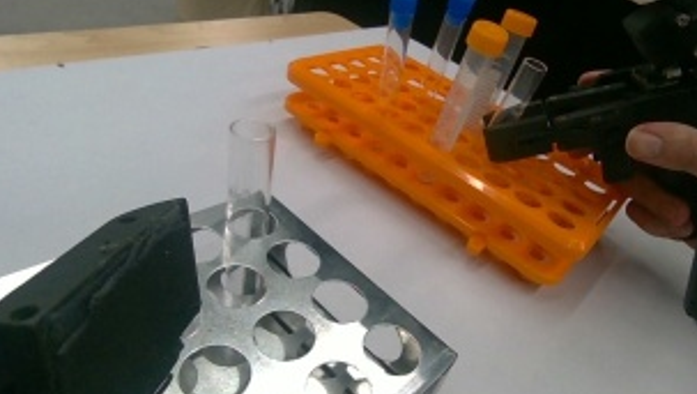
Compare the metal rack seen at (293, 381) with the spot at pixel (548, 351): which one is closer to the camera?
the metal rack seen at (293, 381)
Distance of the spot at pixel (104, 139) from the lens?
33.4 centimeters
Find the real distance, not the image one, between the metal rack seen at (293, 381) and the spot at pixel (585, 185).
26.5 centimeters
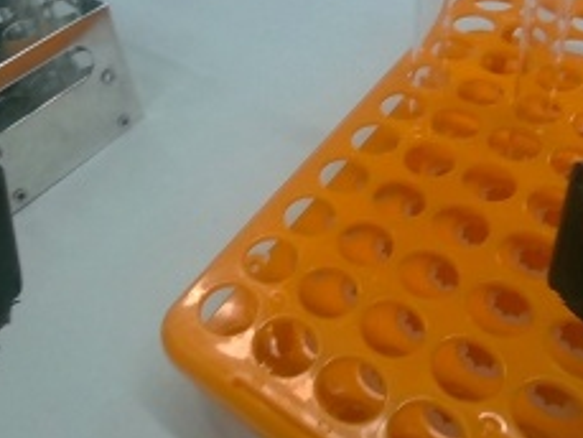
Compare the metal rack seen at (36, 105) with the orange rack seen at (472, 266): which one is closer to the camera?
the orange rack
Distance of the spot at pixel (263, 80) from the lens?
32.9 centimeters
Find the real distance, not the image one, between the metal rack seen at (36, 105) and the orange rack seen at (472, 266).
21.5 centimeters
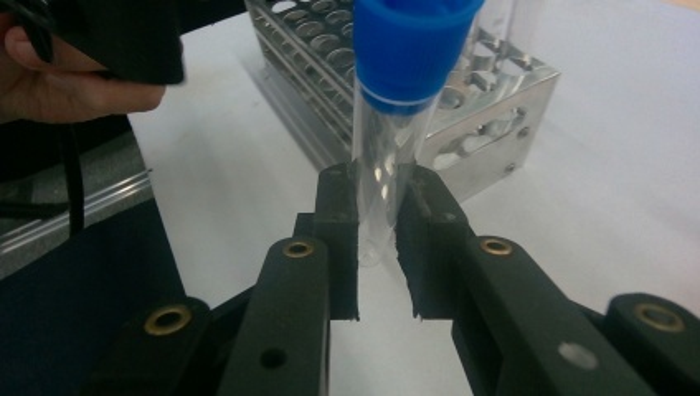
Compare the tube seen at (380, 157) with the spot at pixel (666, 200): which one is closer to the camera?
the tube seen at (380, 157)
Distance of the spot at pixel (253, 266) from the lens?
22.3 centimeters
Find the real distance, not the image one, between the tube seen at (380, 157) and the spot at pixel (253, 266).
17.1 centimeters
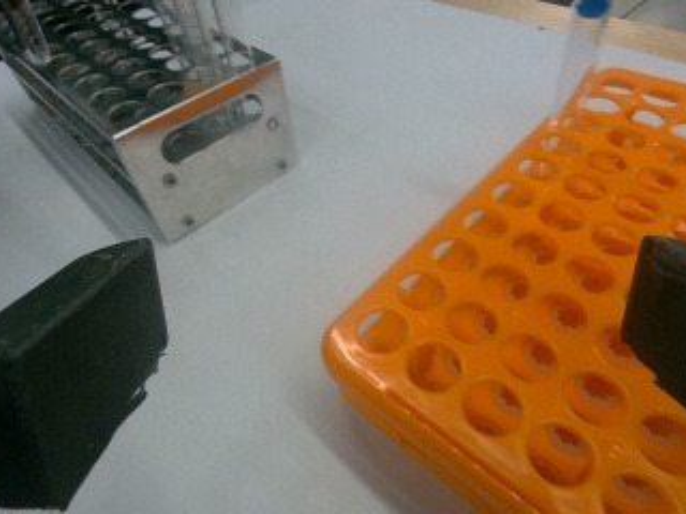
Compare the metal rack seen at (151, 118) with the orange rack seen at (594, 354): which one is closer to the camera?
the orange rack
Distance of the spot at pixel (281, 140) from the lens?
29.5 centimeters
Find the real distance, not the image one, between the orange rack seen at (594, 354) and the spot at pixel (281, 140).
21.6 centimeters
